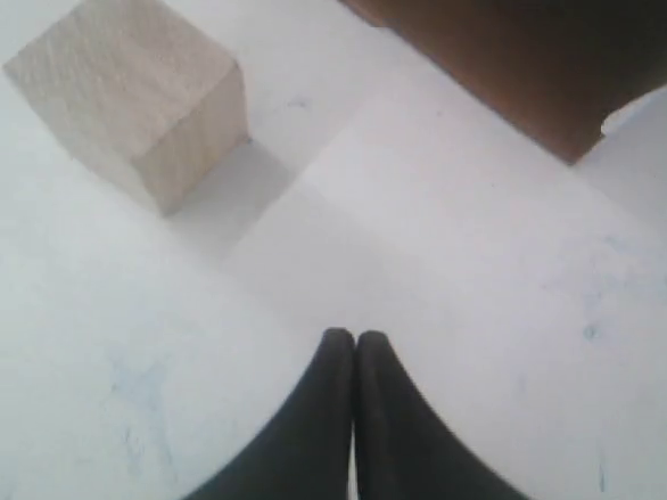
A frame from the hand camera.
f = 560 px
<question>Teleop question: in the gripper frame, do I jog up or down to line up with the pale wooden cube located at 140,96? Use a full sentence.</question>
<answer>For pointing at the pale wooden cube located at 140,96, the required vertical shift in gripper coordinates is up.</answer>
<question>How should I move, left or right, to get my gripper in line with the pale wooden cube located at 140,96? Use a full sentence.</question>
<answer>Compared with the jaws, the pale wooden cube located at 140,96 is off to the left.</answer>
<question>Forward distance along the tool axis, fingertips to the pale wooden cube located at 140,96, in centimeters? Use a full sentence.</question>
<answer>The forward distance from the fingertips along the gripper's pointing direction to the pale wooden cube located at 140,96 is 12.8 cm.</answer>
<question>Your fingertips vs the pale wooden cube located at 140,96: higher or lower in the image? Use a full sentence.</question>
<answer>In the image, the fingertips appear lower than the pale wooden cube located at 140,96.</answer>
